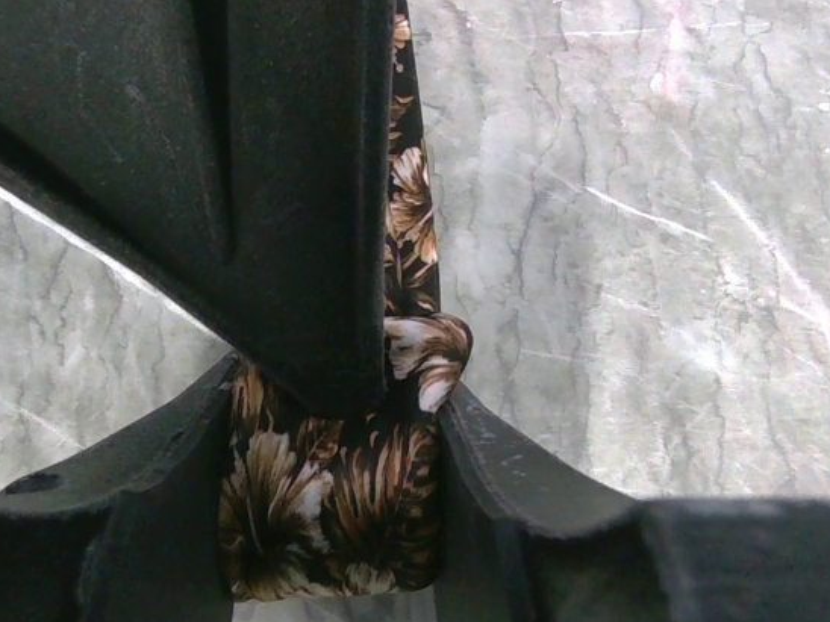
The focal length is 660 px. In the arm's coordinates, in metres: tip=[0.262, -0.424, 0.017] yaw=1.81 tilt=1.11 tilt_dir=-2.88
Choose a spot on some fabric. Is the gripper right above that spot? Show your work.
Fabric: at (329, 492)
Going straight down, the gripper lands at: (342, 368)
Error right in the picture ~ 0.001 m
Error up in the picture ~ -0.024 m
Picture right, in the arm's axes = (cos(yaw), sin(yaw)) = (cos(1.81), sin(1.81)) = (-0.237, 0.972)
Picture up, in the arm's axes = (-sin(yaw), cos(yaw)) = (-0.972, -0.237)
Move = error right * picture right + error up * picture up = 0.001 * (-0.237, 0.972) + (-0.024) * (-0.972, -0.237) = (0.023, 0.007) m
Goal = tip + move = (0.262, -0.424) + (0.023, 0.007) = (0.285, -0.417) m
Length of the move = sqrt(0.023**2 + 0.007**2) = 0.024 m
Lined up (within 0.02 m)? 0.024 >= 0.02, so no
